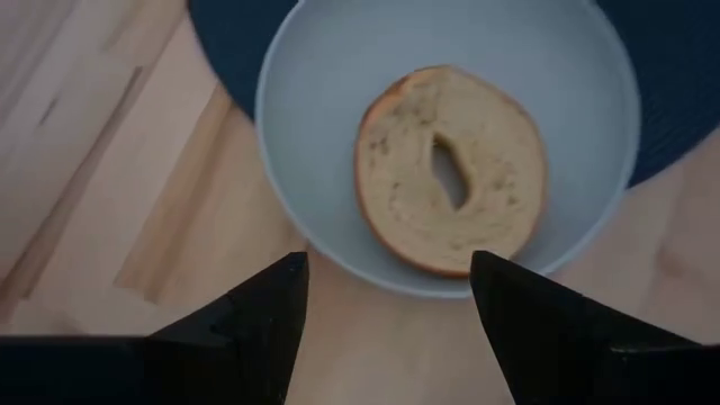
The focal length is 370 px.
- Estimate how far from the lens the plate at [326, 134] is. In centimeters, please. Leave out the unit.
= 21
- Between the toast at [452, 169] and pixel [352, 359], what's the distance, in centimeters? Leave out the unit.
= 12
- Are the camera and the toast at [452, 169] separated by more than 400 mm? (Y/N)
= N
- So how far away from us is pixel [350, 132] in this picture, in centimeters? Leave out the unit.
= 21
